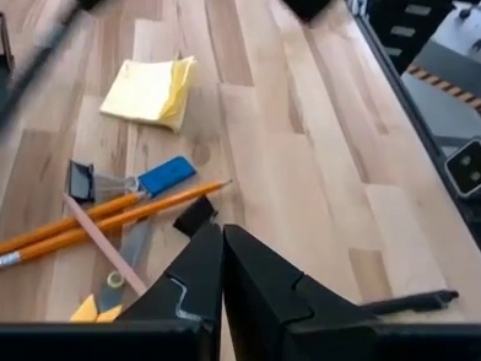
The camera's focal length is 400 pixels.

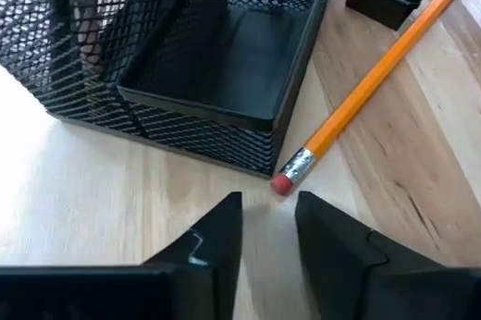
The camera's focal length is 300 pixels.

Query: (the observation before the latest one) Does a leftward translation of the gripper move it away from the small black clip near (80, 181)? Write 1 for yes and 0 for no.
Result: 0
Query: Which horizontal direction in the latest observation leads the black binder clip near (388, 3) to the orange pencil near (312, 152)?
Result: left
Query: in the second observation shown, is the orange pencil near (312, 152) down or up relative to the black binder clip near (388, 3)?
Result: down
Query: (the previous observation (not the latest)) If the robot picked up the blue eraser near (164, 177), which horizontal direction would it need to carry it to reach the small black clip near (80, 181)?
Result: left
